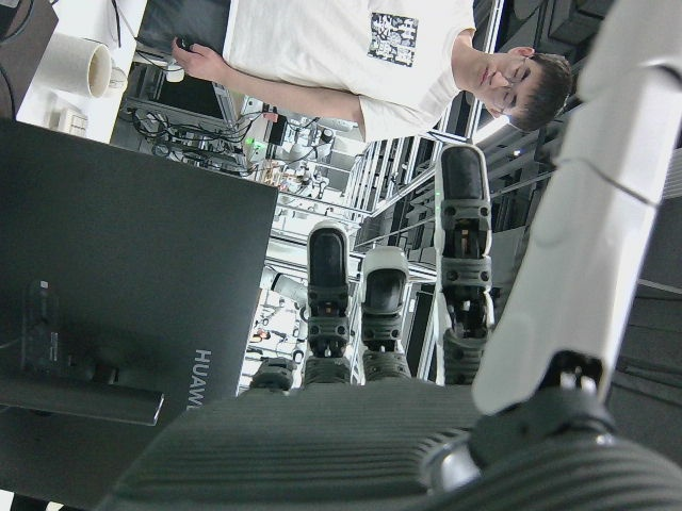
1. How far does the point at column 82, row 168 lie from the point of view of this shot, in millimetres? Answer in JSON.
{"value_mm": 610}
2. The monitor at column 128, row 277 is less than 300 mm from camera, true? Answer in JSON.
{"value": false}
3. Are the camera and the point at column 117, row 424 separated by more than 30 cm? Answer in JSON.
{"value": true}
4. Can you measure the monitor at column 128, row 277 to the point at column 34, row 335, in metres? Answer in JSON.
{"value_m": 0.14}
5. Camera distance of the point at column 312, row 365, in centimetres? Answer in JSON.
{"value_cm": 20}
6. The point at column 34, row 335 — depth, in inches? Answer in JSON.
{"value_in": 25}
